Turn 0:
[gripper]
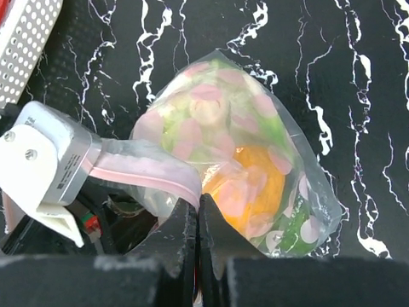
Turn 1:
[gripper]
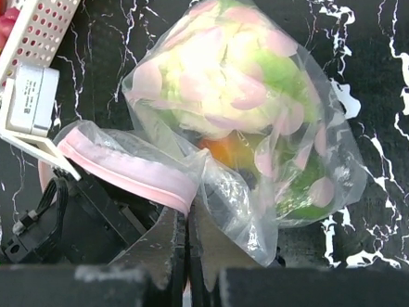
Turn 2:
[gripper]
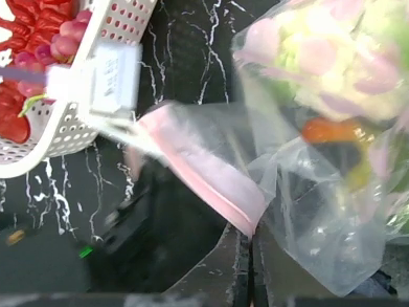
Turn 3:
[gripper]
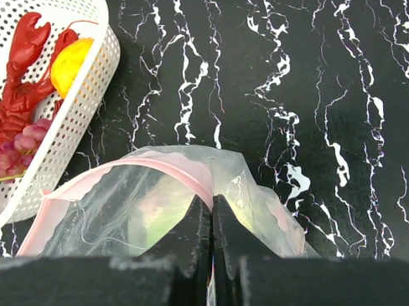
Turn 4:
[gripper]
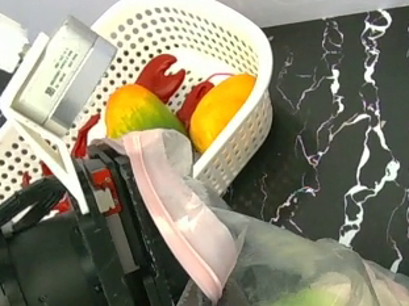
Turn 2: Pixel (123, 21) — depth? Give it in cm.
37.7 cm

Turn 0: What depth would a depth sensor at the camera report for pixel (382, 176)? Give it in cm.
34.5 cm

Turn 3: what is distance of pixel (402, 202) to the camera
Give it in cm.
35.9 cm

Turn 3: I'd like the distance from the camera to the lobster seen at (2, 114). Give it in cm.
45.9 cm

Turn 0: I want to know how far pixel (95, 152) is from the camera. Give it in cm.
16.8 cm

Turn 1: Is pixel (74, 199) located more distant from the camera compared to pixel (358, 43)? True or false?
false

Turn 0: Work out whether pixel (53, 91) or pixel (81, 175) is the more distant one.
pixel (53, 91)

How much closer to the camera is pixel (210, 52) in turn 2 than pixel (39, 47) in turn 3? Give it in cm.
8.8 cm

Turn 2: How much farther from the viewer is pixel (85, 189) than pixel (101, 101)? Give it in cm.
24.2 cm

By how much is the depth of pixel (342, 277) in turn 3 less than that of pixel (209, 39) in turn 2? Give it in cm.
36.0 cm

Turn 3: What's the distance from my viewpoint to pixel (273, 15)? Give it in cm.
44.1 cm

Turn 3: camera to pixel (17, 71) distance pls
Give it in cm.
47.3 cm

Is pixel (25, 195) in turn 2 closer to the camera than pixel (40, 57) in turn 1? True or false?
false

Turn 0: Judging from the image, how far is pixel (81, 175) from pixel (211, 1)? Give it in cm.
29.1 cm

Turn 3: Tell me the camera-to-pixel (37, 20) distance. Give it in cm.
47.8 cm

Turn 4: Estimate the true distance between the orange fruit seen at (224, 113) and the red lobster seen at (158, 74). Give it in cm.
11.3 cm

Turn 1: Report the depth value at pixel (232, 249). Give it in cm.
9.1 cm

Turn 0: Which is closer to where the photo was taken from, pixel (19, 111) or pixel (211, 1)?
pixel (19, 111)

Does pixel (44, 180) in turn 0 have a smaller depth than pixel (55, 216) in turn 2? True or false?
true

